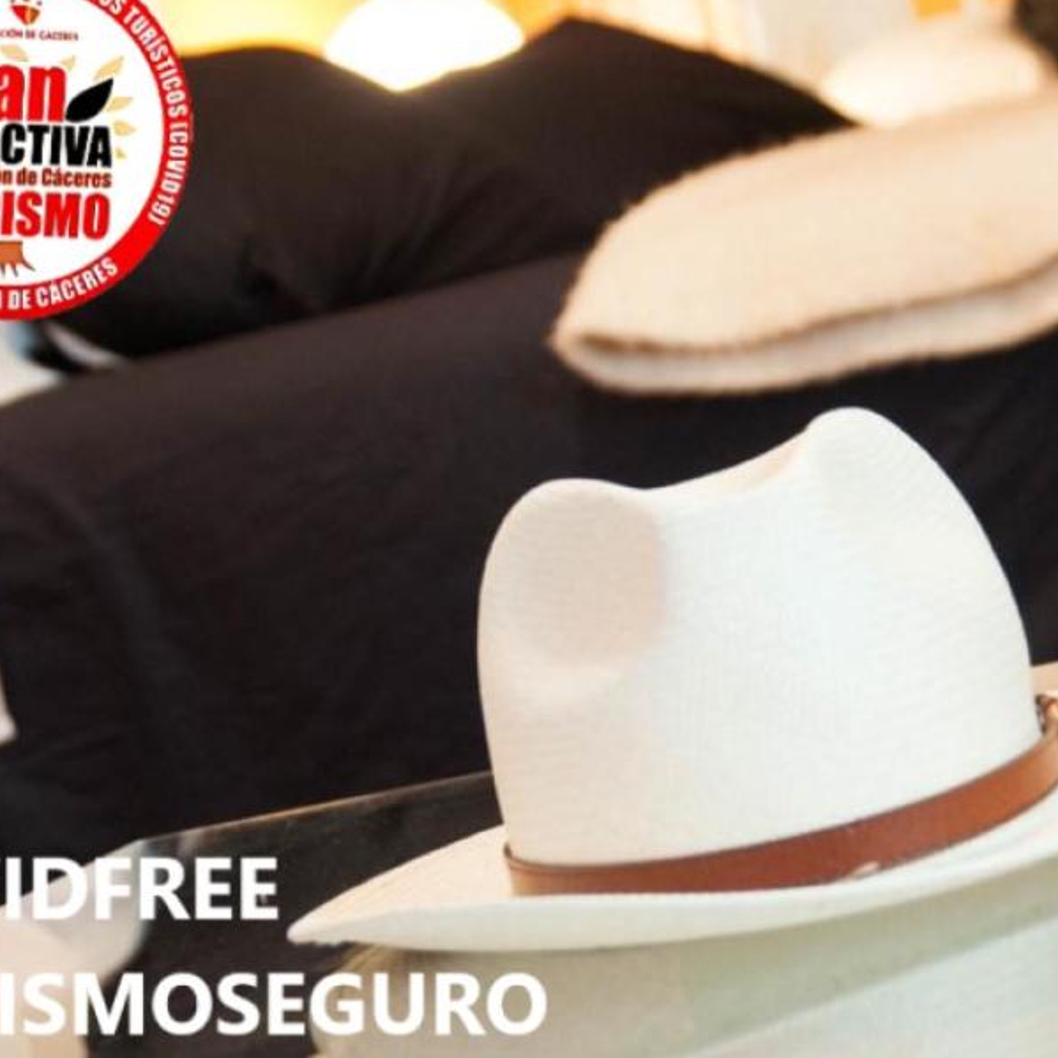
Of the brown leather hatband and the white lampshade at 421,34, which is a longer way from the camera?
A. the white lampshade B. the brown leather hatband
A.
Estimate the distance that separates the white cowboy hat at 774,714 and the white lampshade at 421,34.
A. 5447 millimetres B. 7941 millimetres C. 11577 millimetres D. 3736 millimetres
D.
